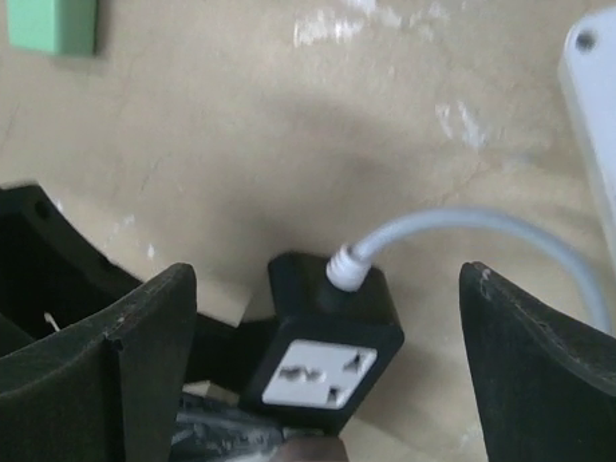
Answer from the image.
The depth of pixel (x=114, y=312) is 11.0 cm.
The range from the camera to pixel (x=454, y=193) is 24.0 cm.
The photo places pixel (x=516, y=338) at a depth of 10.3 cm.
Of pixel (x=173, y=380) and pixel (x=572, y=4), the camera is farther from pixel (x=572, y=4).
